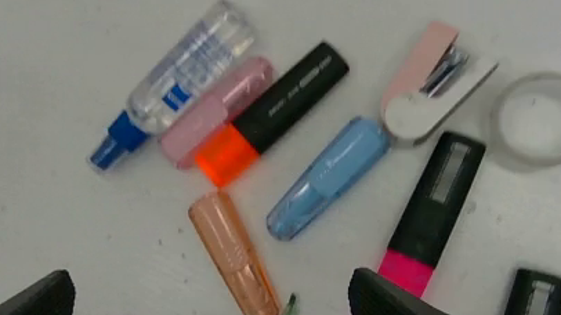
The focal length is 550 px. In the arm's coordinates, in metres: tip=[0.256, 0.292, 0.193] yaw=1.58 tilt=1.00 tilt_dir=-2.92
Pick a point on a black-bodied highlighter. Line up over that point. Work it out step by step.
Black-bodied highlighter: at (534, 308)
Where the gripper would land: (309, 262)
Error right in the image ≈ 0.116 m
Error up in the image ≈ -0.022 m
Image right, in the arm's axes = (cos(yaw), sin(yaw)) = (cos(1.58), sin(1.58)) = (-0.009, 1.000)
Image up, in the arm's axes = (-sin(yaw), cos(yaw)) = (-1.000, -0.009)
Move = error right × image right + error up × image up = 0.116 × (-0.009, 1.000) + (-0.022) × (-1.000, -0.009) = (0.021, 0.116) m
Goal = tip + move = (0.256, 0.292) + (0.021, 0.116) = (0.277, 0.408) m
Distance to move = √(0.021² + 0.116²) = 0.118 m
Lined up before the move (within 0.02 m)? 0.118 ≥ 0.02, so no
